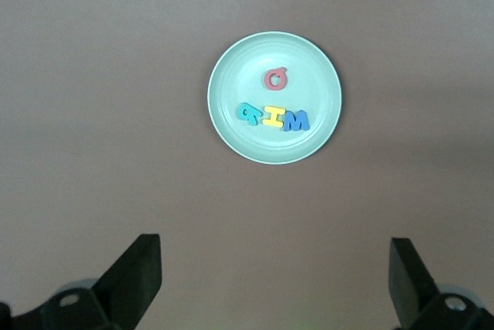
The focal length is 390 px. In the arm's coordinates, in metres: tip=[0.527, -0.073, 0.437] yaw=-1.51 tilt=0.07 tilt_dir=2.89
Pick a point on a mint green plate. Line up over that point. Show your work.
Mint green plate: pixel (311, 91)
Spot straight below the gripper: (300, 105)
Gap right in the image ≈ 0.018 m
Gap up in the image ≈ 0.021 m
Image right, in the arm's axes = (cos(yaw), sin(yaw)) = (cos(-1.51), sin(-1.51)) = (0.061, -0.998)
Image up, in the arm's axes = (-sin(yaw), cos(yaw)) = (0.998, 0.061)
Move = gap right × image right + gap up × image up = 0.018 × (0.061, -0.998) + 0.021 × (0.998, 0.061) = (0.022, -0.017) m
Target = tip + move = (0.527, -0.073) + (0.022, -0.017) = (0.549, -0.090) m
Length of the move = √(0.022² + (-0.017)²) = 0.028 m
Lined up to begin with (within 0.02 m)? 0.028 ≥ 0.02, so no
